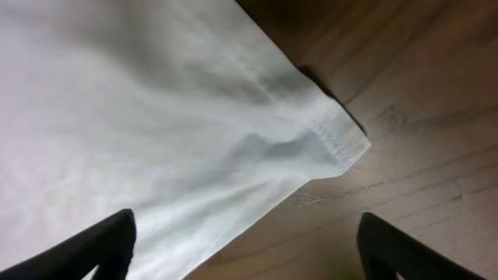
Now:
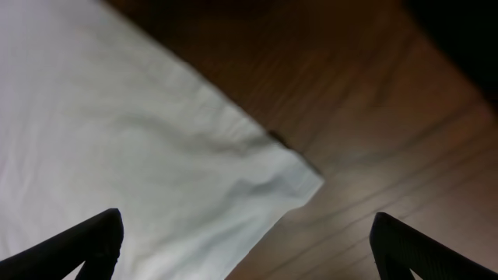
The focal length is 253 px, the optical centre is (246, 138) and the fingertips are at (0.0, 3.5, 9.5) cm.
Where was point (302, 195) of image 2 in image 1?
[338, 162]
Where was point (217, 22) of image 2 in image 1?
out of view
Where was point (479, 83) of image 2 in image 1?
out of view
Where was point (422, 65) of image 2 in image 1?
out of view
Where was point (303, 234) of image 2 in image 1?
[326, 207]
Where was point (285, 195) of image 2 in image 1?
[313, 160]
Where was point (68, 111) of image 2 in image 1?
out of view
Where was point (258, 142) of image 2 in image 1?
[284, 83]
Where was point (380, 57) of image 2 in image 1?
out of view
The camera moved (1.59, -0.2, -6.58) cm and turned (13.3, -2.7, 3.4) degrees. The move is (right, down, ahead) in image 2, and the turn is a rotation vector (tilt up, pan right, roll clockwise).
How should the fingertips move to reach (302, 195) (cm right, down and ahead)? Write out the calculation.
Same point in image 1: (338, 162)
Lens distortion: small
With the camera's turn undone = (338, 162) rotated by (-13.3, 2.7, -3.4) degrees = (360, 218)
Shift in x = 360 − 302 = 58 px
Pixels from centre = 360 − 246 = 114 px
Depth = (focal length × move right − pixels from centre × move ahead) / shift = (253 × 1.59 − 114 × (-6.58)) / 58 = (402.27 − (-750.12)) / 58 = 1152.39 / 58 = 19.9 cm
Right of the camera = (x − centre x) × depth / focal length = (302 − 246) × 19.9 / 253 = 4.4 cm
Down from the camera = (y − centre y) × depth / focal length = (195 − 138) × 19.9 / 253 = 4.5 cm
Offset = (right, down, depth) − fingertips = (4.4, 4.5, 19.9) − (0.0, 3.5, 9.5) = (4.4, 1.0, 10.4) cm
If I closed now, would that point be between the fingertips? no
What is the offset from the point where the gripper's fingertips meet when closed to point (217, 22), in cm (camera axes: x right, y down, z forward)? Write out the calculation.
Same point in image 1: out of view, so can't triangulate
Depth ≈ 17.8 cm
Right of the camera = (x − centre x) × depth / focal length = (217 − 246) × 17.8 / 253 = -2.0 cm
Down from the camera = (y − centre y) × depth / focal length = (22 − 138) × 17.8 / 253 = -8.2 cm
Offset = (right, down, depth) − fingertips = (-2.0, -8.2, 17.8) − (0.0, 3.5, 9.5) = (-2.0, -11.7, 8.3) cm
If I closed now, would that point be between the fingertips? no
